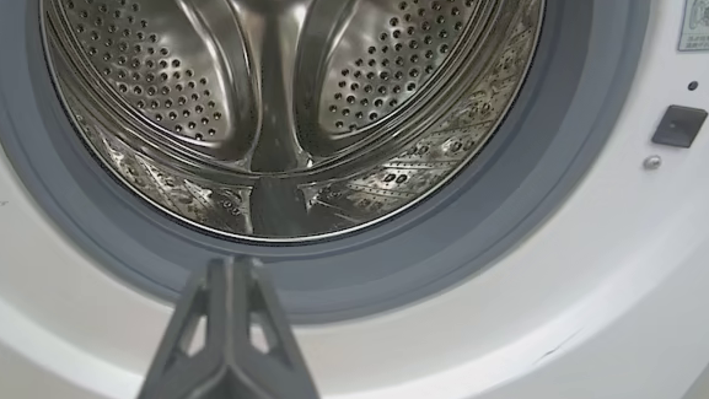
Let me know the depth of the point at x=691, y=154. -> 378 millimeters
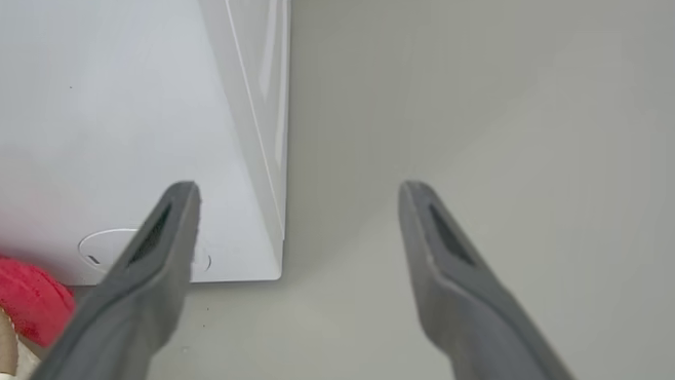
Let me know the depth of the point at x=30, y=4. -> 218 millimeters
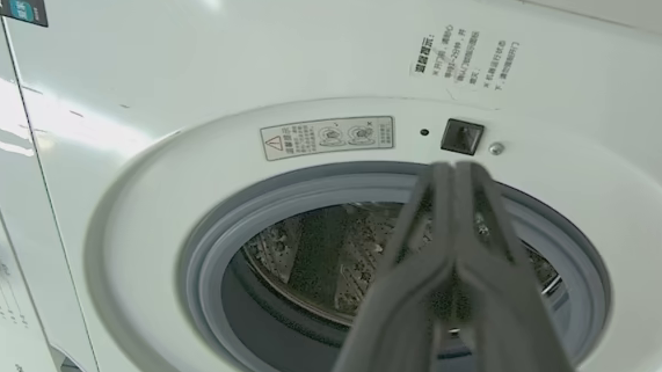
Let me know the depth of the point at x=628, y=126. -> 281 millimeters
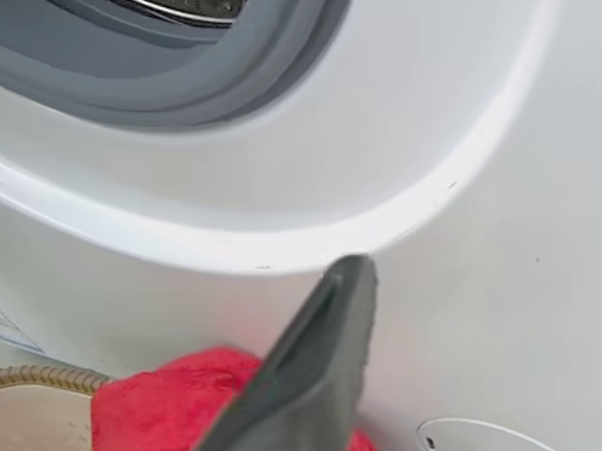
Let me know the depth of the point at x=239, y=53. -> 301 millimeters
